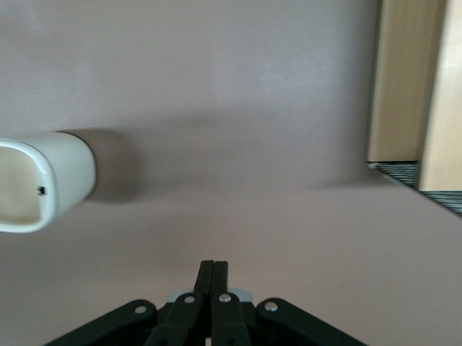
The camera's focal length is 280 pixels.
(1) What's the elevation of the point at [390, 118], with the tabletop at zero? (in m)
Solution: About 0.038m
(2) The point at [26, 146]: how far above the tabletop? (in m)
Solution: About 0.135m
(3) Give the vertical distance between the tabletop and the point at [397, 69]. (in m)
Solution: About 0.043m
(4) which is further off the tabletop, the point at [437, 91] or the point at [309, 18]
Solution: The point at [437, 91]
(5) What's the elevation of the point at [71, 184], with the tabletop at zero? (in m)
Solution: About 0.089m
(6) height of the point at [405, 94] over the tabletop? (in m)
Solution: About 0.040m
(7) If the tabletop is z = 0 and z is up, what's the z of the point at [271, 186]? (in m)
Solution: About 0.000m
